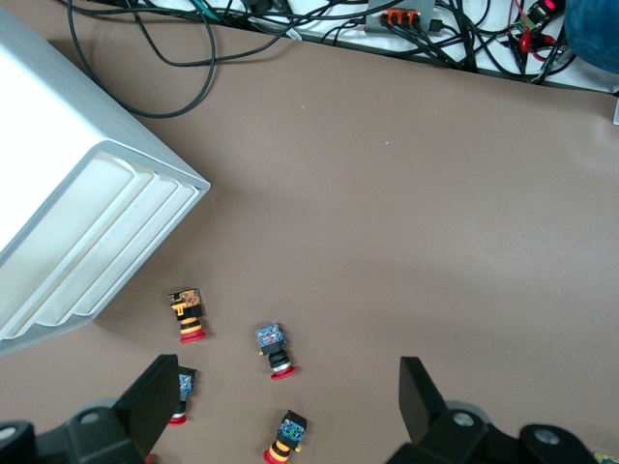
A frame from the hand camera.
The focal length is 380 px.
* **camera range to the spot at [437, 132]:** 56 centimetres
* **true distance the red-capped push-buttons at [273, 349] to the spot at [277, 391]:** 8 centimetres
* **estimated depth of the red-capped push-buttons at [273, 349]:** 54 centimetres
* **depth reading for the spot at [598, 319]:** 56 centimetres
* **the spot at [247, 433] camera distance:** 57 centimetres
